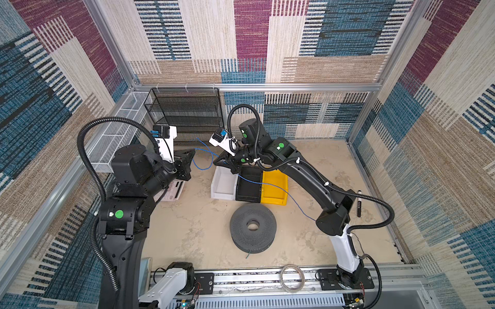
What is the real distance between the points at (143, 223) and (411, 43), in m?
1.157
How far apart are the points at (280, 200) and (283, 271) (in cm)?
29.5
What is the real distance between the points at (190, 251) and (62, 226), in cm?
43.3
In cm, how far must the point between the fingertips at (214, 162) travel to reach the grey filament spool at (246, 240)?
34.5
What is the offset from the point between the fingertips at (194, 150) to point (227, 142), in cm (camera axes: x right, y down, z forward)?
9.8, -2.8, 2.3
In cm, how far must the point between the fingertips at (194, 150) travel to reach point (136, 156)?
21.3
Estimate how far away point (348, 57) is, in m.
0.896
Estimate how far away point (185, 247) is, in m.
0.831
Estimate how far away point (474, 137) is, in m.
0.577
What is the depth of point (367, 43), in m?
0.853
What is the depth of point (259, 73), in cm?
94.3
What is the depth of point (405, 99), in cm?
83.5
